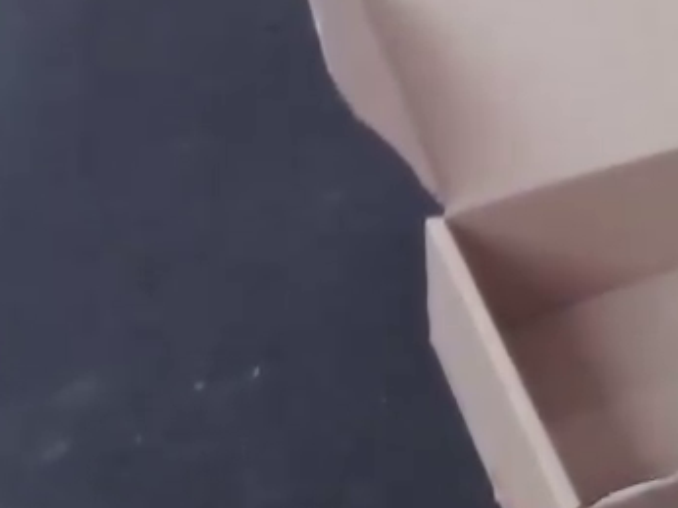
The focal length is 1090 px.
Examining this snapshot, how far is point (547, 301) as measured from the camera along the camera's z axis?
1.516 feet

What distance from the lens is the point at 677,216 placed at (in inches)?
17.45

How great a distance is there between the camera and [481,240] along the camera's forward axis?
0.41 m

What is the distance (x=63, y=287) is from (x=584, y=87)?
256 mm

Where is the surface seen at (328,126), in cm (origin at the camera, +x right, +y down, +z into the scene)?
(-0.6, -6.4, 54.8)

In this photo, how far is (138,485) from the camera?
0.44 meters

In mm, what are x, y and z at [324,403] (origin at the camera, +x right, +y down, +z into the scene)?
(-6, 63, 454)

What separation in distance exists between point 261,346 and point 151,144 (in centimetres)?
13.9

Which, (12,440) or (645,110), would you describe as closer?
(645,110)

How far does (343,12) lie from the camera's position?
14.78 inches

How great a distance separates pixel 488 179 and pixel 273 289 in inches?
5.20

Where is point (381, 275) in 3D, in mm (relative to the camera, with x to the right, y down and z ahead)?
(19, 10, 491)

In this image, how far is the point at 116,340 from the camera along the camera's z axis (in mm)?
480

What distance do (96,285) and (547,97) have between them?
8.89 inches

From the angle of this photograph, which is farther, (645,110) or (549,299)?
(549,299)

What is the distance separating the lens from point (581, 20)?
1.425ft

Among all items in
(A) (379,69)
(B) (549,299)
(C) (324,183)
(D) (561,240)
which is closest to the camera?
(A) (379,69)

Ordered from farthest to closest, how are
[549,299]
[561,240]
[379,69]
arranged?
1. [549,299]
2. [561,240]
3. [379,69]

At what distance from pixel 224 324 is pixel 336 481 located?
93 millimetres

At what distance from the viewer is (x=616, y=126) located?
1.343ft

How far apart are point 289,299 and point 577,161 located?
0.495 ft

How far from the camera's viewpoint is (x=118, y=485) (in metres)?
0.44

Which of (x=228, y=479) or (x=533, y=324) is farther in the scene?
(x=533, y=324)
